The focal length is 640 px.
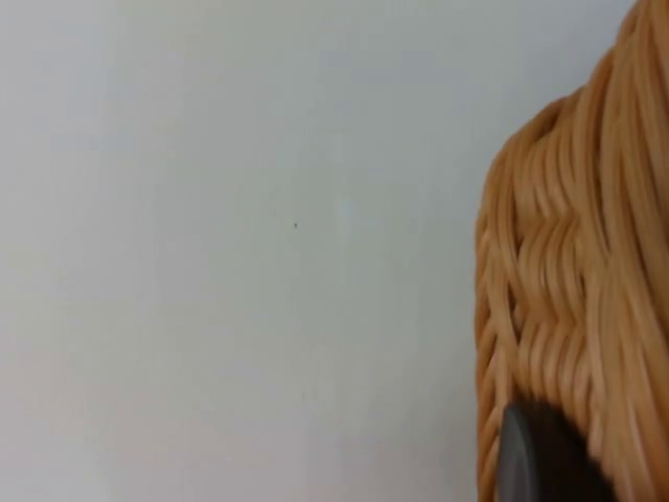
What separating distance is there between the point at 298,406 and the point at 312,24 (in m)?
0.11

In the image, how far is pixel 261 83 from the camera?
183 mm

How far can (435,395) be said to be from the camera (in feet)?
0.68

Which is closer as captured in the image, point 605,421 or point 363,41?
point 605,421

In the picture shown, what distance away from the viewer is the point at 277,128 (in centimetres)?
18.5

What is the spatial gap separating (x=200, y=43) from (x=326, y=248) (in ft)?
0.22

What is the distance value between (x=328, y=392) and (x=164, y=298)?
0.185 feet

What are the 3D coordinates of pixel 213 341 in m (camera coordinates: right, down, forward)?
(-0.036, 0.022, 0.183)

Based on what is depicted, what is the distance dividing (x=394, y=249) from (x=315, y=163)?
36mm

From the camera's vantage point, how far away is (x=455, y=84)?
0.20 metres

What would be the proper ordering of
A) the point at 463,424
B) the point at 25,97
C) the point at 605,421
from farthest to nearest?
the point at 463,424 > the point at 25,97 > the point at 605,421

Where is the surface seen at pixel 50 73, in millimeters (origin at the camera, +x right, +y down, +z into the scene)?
(-74, -48, 166)

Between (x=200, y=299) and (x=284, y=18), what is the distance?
0.08 meters

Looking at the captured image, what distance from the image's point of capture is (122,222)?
6.82 inches

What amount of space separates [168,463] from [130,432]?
0.047 ft

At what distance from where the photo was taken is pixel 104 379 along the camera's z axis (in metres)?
0.17

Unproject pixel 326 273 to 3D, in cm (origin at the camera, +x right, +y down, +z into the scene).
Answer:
(-0.4, 0.3, 19.2)

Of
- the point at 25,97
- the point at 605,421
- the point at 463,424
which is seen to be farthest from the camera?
the point at 463,424

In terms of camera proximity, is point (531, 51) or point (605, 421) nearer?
point (605, 421)

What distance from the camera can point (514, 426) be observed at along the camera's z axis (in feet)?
0.36

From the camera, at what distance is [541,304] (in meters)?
0.13

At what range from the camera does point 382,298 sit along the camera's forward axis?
198 mm
